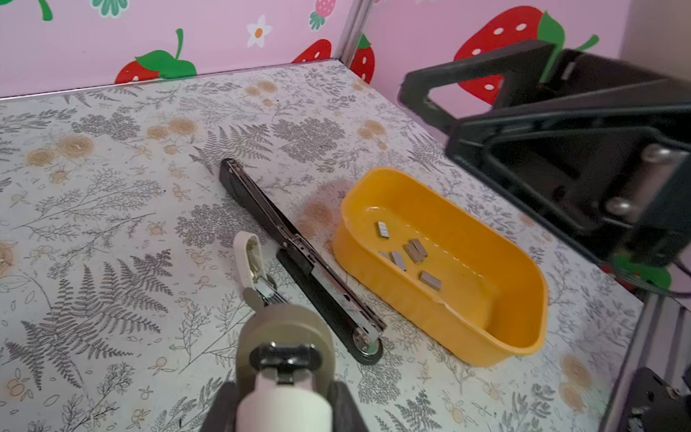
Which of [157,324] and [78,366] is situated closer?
[78,366]

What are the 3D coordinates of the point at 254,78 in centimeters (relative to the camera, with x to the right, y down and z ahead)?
(-18.0, -24.7, 67.4)

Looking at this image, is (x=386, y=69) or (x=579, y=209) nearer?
(x=579, y=209)

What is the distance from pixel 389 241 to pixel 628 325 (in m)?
0.368

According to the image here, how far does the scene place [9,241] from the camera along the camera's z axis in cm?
31.4

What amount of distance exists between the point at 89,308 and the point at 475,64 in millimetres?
357

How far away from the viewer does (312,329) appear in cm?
10.0

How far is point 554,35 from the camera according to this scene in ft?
2.161

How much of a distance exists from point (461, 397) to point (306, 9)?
69.8 centimetres

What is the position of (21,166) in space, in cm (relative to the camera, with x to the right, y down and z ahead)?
(-37.6, -5.3, 36.6)

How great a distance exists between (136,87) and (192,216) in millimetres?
270

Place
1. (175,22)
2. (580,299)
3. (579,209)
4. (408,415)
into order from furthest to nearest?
(580,299) → (175,22) → (408,415) → (579,209)

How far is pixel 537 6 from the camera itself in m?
0.659

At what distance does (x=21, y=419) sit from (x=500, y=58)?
15.36 inches

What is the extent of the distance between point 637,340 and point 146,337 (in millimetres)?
642

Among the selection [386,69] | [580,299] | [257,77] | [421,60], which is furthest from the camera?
[386,69]

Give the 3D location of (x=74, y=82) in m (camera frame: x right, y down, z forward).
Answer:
(-0.418, -0.191, 0.493)

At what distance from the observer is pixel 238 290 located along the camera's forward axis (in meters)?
0.386

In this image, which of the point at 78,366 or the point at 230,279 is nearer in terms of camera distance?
the point at 78,366

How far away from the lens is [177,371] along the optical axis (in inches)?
12.32

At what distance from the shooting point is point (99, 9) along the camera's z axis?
459 millimetres

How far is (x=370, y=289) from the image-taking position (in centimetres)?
45.8

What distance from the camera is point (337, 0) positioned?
0.796m
